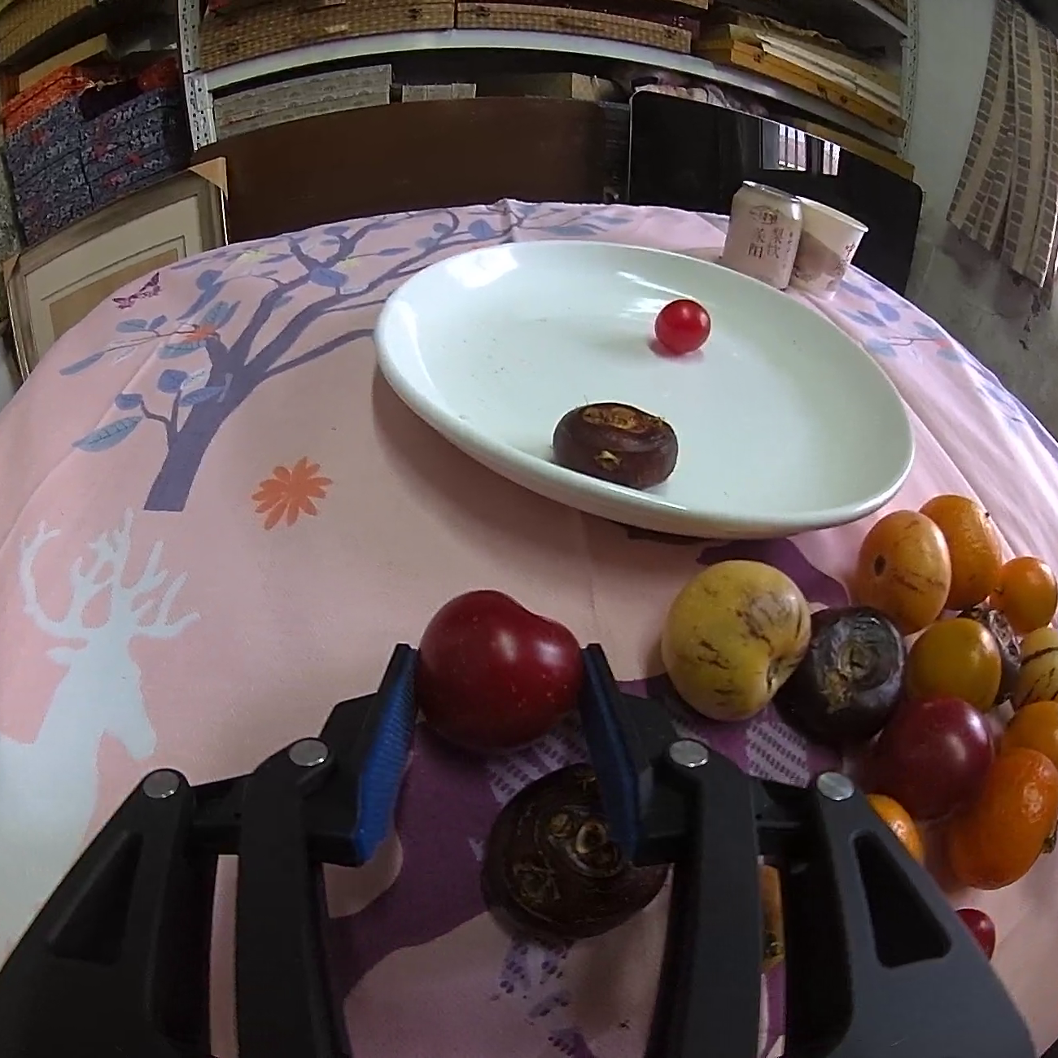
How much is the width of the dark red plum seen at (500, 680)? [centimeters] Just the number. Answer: 3.7
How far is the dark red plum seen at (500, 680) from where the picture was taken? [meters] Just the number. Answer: 0.101
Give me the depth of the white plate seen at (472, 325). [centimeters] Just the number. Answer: 24.5
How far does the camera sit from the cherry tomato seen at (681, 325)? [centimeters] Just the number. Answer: 22.6
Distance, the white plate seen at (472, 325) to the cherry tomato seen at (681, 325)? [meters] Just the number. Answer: 0.108
